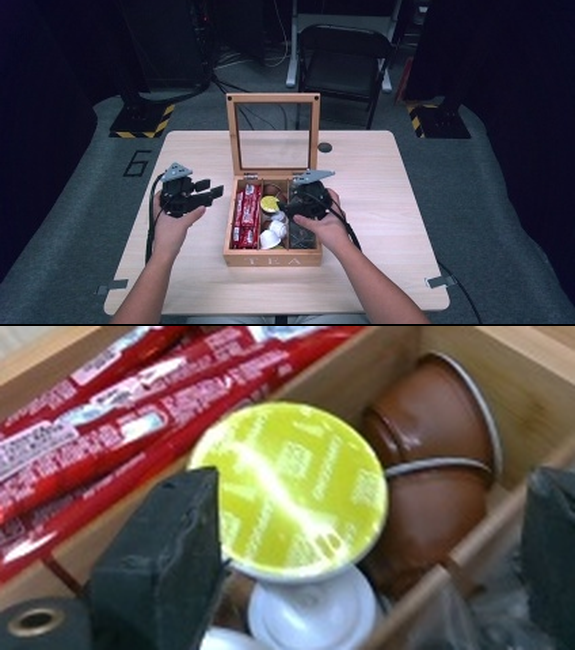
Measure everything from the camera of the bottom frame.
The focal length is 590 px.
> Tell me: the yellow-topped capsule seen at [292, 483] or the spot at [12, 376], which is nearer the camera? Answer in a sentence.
Of the yellow-topped capsule seen at [292, 483] and the spot at [12, 376], the camera is closer to the yellow-topped capsule seen at [292, 483].
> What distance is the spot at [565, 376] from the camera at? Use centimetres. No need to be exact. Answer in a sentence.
The z-distance from the camera to the spot at [565, 376] is 16 cm.
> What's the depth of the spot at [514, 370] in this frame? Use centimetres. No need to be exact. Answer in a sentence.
The range from the camera to the spot at [514, 370] is 17 cm.
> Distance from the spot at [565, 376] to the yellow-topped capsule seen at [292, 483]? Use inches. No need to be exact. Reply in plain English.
Straight-line distance, the yellow-topped capsule seen at [292, 483] to the spot at [565, 376]: 3 in.
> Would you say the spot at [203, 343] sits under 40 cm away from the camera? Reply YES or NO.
YES
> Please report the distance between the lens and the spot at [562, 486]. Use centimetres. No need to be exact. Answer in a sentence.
The spot at [562, 486] is at a depth of 8 cm.
